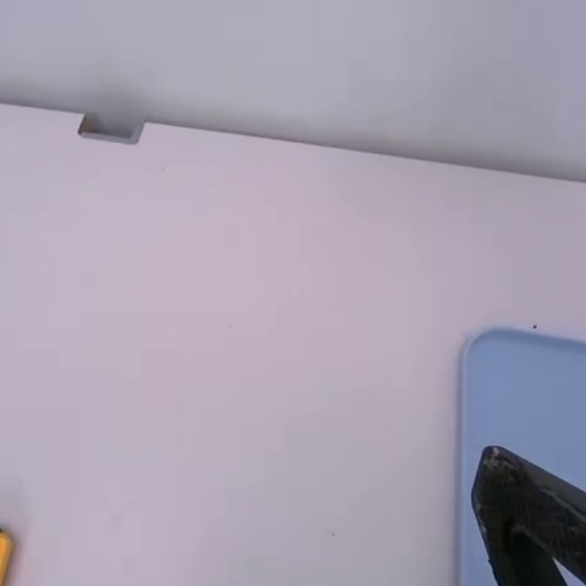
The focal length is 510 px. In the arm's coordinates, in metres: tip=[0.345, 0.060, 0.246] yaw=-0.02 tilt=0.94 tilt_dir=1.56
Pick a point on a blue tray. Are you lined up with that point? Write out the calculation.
Blue tray: pixel (551, 399)
Going straight down, the gripper lands at: (238, 537)
Error right in the picture ≈ 0.240 m
Error up in the picture ≈ 0.092 m
Picture right, in the arm's axes = (cos(yaw), sin(yaw)) = (cos(-0.02), sin(-0.02)) = (1.000, -0.020)
Picture up, in the arm's axes = (-sin(yaw), cos(yaw)) = (0.020, 1.000)
Move = error right · picture right + error up · picture up = 0.240 · (1.000, -0.020) + 0.092 · (0.020, 1.000) = (0.242, 0.087) m
New position = tip + move = (0.345, 0.060) + (0.242, 0.087) = (0.587, 0.147) m
Distance to move = √(0.242² + 0.087²) = 0.257 m
Lined up (within 0.02 m)? 0.257 ≥ 0.02, so no
